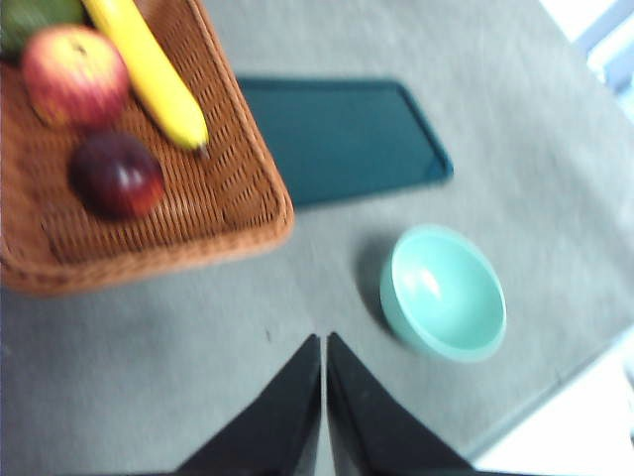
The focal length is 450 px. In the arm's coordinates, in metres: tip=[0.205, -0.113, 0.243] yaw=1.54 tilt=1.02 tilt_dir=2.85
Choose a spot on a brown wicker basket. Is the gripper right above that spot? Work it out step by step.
Brown wicker basket: at (229, 212)
Where the gripper would land: (192, 467)
Error right in the picture: about -0.006 m (measured in the arm's xy plane; from this camera angle, the point appears right of the landing spot)
Error up in the picture: about 0.188 m
Picture right, in the arm's axes = (cos(yaw), sin(yaw)) = (cos(1.54), sin(1.54)) = (0.031, 1.000)
Picture up, in the arm's axes = (-sin(yaw), cos(yaw)) = (-1.000, 0.031)
Move = error right * picture right + error up * picture up = -0.006 * (0.031, 1.000) + 0.188 * (-1.000, 0.031) = (-0.188, 0.000) m
New position = tip + move = (0.205, -0.113) + (-0.188, 0.000) = (0.017, -0.113) m
Distance to move = sqrt((-0.188)^2 + 0.000^2) = 0.188 m
Lined up (within 0.02 m)? 0.188 >= 0.02, so no
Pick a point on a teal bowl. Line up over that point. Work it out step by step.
Teal bowl: at (443, 292)
Where the gripper would land: (192, 467)
Error right in the picture: about 0.226 m
Error up in the picture: about 0.173 m
Picture right, in the arm's axes = (cos(yaw), sin(yaw)) = (cos(1.54), sin(1.54)) = (0.031, 1.000)
Picture up, in the arm's axes = (-sin(yaw), cos(yaw)) = (-1.000, 0.031)
Move = error right * picture right + error up * picture up = 0.226 * (0.031, 1.000) + 0.173 * (-1.000, 0.031) = (-0.166, 0.231) m
New position = tip + move = (0.205, -0.113) + (-0.166, 0.231) = (0.039, 0.118) m
Distance to move = sqrt((-0.166)^2 + 0.231^2) = 0.284 m
Lined up before the move (within 0.02 m)? 0.284 >= 0.02, so no
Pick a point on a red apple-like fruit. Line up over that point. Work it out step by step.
Red apple-like fruit: at (74, 75)
Where the gripper would land: (192, 467)
Error right in the picture: about -0.130 m
Error up in the picture: about 0.219 m
Picture right, in the arm's axes = (cos(yaw), sin(yaw)) = (cos(1.54), sin(1.54)) = (0.031, 1.000)
Picture up, in the arm's axes = (-sin(yaw), cos(yaw)) = (-1.000, 0.031)
Move = error right * picture right + error up * picture up = -0.130 * (0.031, 1.000) + 0.219 * (-1.000, 0.031) = (-0.223, -0.123) m
New position = tip + move = (0.205, -0.113) + (-0.223, -0.123) = (-0.018, -0.236) m
Distance to move = sqrt((-0.223)^2 + (-0.123)^2) = 0.255 m
Lined up before the move (within 0.02 m)? 0.255 >= 0.02, so no
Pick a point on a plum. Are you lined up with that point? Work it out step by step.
Plum: at (117, 176)
Where the gripper would land: (192, 467)
Error right in the picture: about -0.087 m
Error up in the picture: about 0.155 m
Picture right, in the arm's axes = (cos(yaw), sin(yaw)) = (cos(1.54), sin(1.54)) = (0.031, 1.000)
Picture up, in the arm's axes = (-sin(yaw), cos(yaw)) = (-1.000, 0.031)
Move = error right * picture right + error up * picture up = -0.087 * (0.031, 1.000) + 0.155 * (-1.000, 0.031) = (-0.158, -0.082) m
New position = tip + move = (0.205, -0.113) + (-0.158, -0.082) = (0.047, -0.195) m
Distance to move = sqrt((-0.158)^2 + (-0.082)^2) = 0.178 m
Lined up (within 0.02 m)? 0.178 >= 0.02, so no
